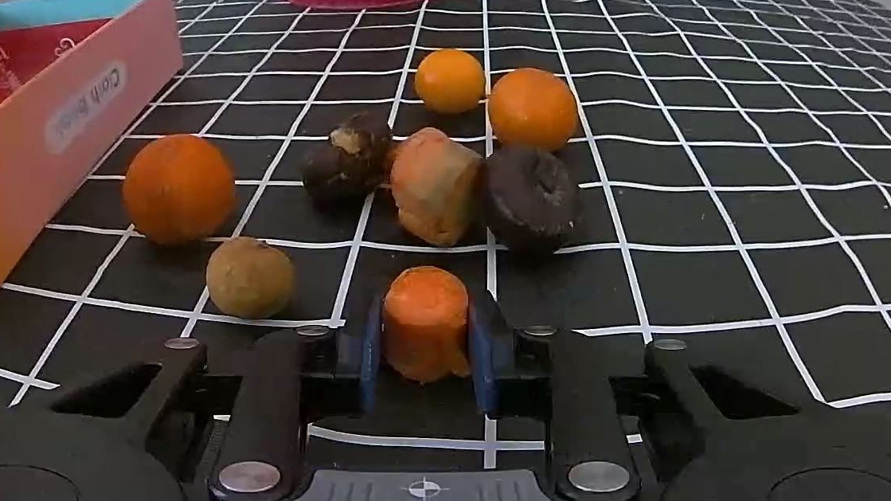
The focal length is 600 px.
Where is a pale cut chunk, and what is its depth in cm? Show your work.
Pixel: (435, 195)
Edge pixels: (424, 241), (441, 131)
Size in pixels = √((441 − 424)² + (241 − 131)²) = 111 px
Real size ≈ 3.6 cm
Distance = focal length × real size ÷ size in pixels = 600 × 3.6 ÷ 111 = 19.5 cm
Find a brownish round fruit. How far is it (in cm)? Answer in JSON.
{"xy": [251, 277], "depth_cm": 15.9}
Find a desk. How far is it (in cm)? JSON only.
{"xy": [784, 122], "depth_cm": 27.2}
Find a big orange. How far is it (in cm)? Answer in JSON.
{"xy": [177, 187], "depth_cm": 18.6}
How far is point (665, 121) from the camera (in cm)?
27.3
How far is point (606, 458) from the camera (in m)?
0.06
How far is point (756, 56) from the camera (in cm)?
35.2
